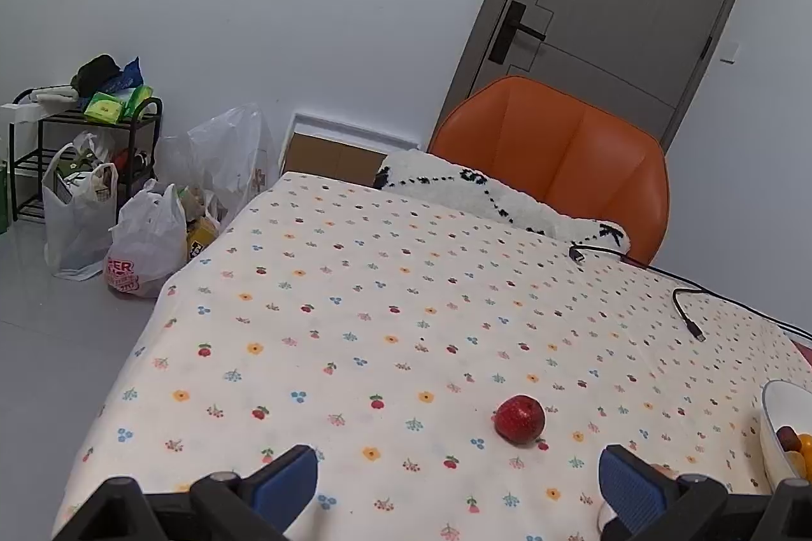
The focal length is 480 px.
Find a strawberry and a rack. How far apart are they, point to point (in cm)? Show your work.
Strawberry: at (519, 419), depth ~ 23.6 cm
Rack: at (83, 149), depth ~ 111.9 cm
Difference in the image plane ~ 147.7 cm
Depth difference = 111.9 - 23.6 = 88.3 cm
Total distance = sqrt(difference in the image plane**2 + depth difference**2) = sqrt(147.7**2 + 88.3**2) = 172.1 cm
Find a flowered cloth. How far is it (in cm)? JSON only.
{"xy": [351, 309], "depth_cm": 28.8}
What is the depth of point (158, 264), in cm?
112.8
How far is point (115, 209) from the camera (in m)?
1.157
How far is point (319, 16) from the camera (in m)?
1.275
